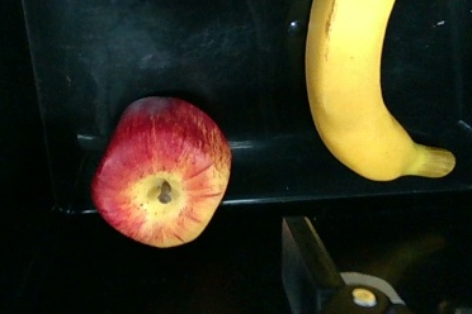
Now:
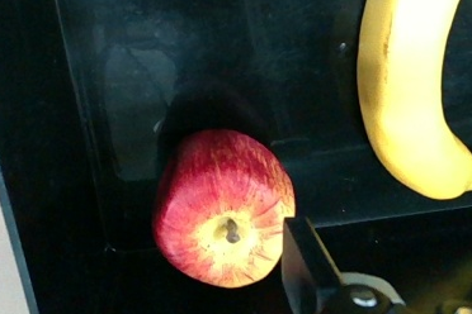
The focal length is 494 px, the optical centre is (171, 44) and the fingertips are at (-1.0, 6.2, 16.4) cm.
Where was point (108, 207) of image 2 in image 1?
[58, 167]
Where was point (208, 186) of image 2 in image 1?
[142, 146]
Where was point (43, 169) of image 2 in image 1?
out of view
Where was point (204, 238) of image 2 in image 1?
[137, 197]
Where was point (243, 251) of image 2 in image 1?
[174, 211]
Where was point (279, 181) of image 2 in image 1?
[216, 148]
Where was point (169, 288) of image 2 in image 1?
[109, 248]
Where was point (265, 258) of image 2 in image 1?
[194, 220]
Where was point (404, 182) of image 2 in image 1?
[343, 162]
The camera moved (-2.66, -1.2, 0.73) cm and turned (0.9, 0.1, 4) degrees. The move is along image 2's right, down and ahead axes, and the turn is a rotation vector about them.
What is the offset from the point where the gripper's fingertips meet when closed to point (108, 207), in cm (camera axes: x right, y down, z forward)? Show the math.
Same point in image 1: (58, 167)
Lens distortion: small
Corrected for the turn = (58, 167) rotated by (-0.9, -0.1, -4) degrees = (66, 183)
Shift in x = 66 - 108 = -42 px
Pixels from centre = 66 - 171 = -105 px
Depth = (focal length * move right - pixels from centre * move ahead) / shift = (494 * (-2.66) - (-105) * 0.73) / (-42) = (-1314.04 - (-76.65)) / (-42) = -1237.39 / (-42) = 29.5 cm
Right of the camera = (x - centre x) * depth / focal length = (108 - 171) * 29.5 / 494 = -3.8 cm
Down from the camera = (y - centre y) * depth / focal length = (207 - 44) * 29.5 / 494 = 9.7 cm
Offset = (right, down, depth) - fingertips = (-3.8, 9.7, 29.5) - (-1.0, 6.2, 16.4) = (-2.8, 3.5, 13.1) cm
Between the fingers? no
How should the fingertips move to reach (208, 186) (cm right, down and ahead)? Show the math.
Same point in image 1: (142, 146)
Lens distortion: small
Corrected for the turn = (142, 146) rotated by (-0.9, -0.1, -4) degrees = (149, 156)
Shift in x = 149 - 208 = -59 px
Pixels from centre = 149 - 171 = -22 px
Depth = (focal length * move right - pixels from centre * move ahead) / shift = (494 * (-2.66) - (-22) * 0.73) / (-59) = (-1314.04 - (-16.06)) / (-59) = -1297.98 / (-59) = 22.0 cm
Right of the camera = (x - centre x) * depth / focal length = (208 - 171) * 22.0 / 494 = 1.6 cm
Down from the camera = (y - centre y) * depth / focal length = (186 - 44) * 22.0 / 494 = 6.3 cm
Offset = (right, down, depth) - fingertips = (1.6, 6.3, 22.0) - (-1.0, 6.2, 16.4) = (2.6, 0.1, 5.6) cm
Between the fingers? no
